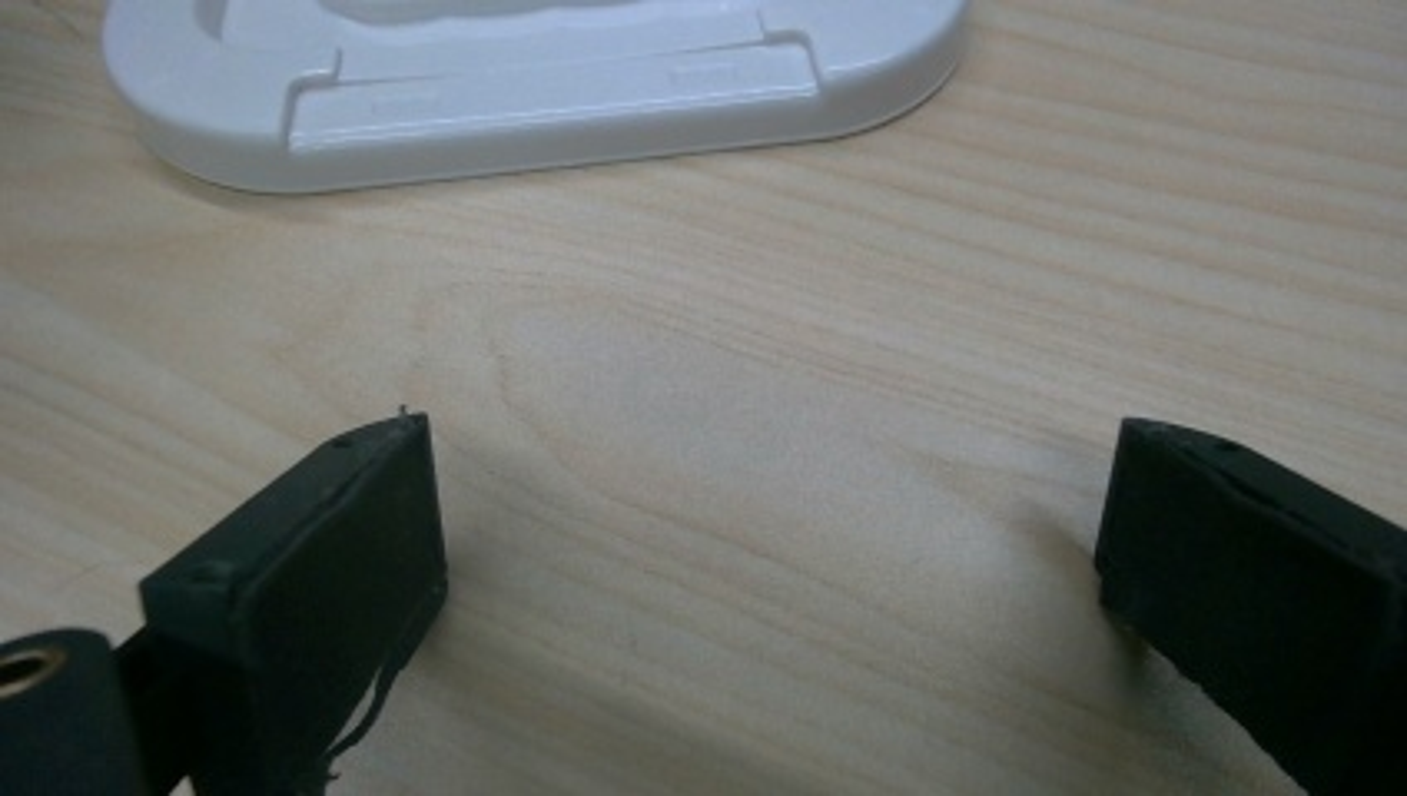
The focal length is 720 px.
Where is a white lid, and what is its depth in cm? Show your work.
Location: (296, 94)
Endpoints: (124, 96), (927, 96)
Span in pixels = 927 − 124 = 803 px
Actual span ≈ 14.4 cm
Distance from the camera = focal length × actual span / span in pixels = 720 × 14.4 / 803 = 12.9 cm
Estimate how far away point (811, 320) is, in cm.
11.7
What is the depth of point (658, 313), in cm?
11.8
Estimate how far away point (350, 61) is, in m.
0.134
